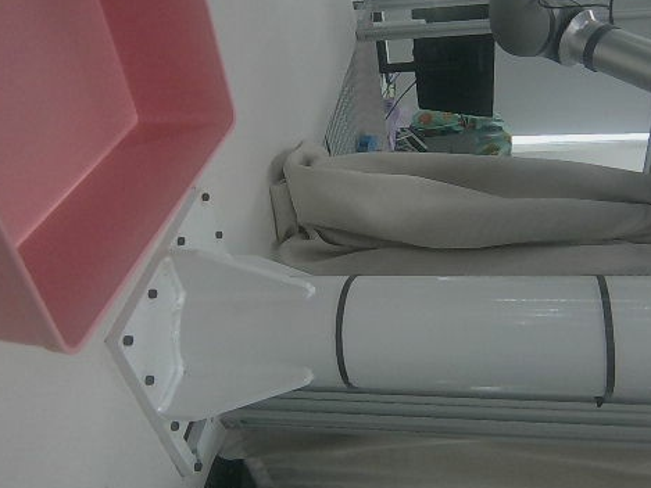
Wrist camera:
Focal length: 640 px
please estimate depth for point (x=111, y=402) 61.4 centimeters or so.
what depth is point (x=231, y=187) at 88.2 centimeters.
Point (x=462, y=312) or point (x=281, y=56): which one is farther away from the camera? That would be point (x=281, y=56).
